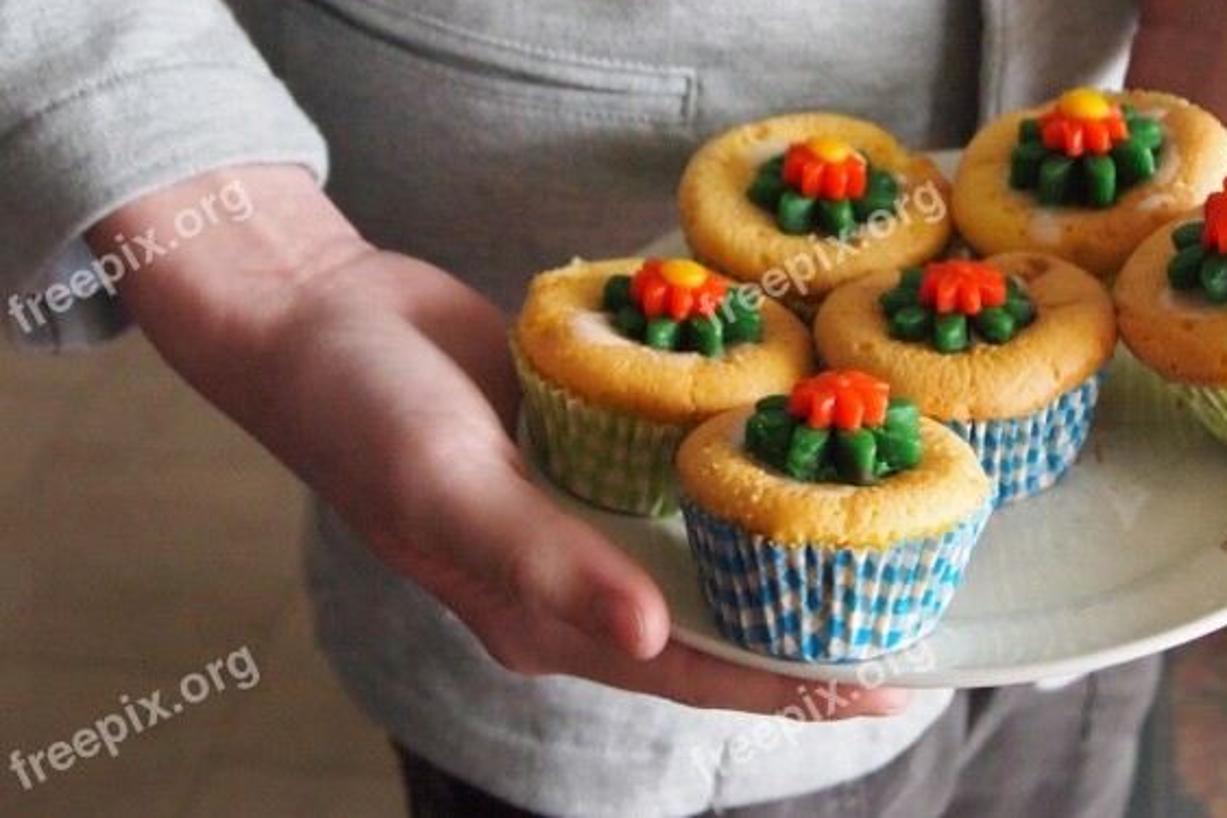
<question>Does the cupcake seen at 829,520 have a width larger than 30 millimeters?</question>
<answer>Yes</answer>
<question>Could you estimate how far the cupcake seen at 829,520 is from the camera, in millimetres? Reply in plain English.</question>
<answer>Roughly 572 millimeters from the viewpoint.</answer>
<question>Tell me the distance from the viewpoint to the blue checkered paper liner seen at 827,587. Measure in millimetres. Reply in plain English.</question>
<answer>The depth is 572 millimeters.</answer>
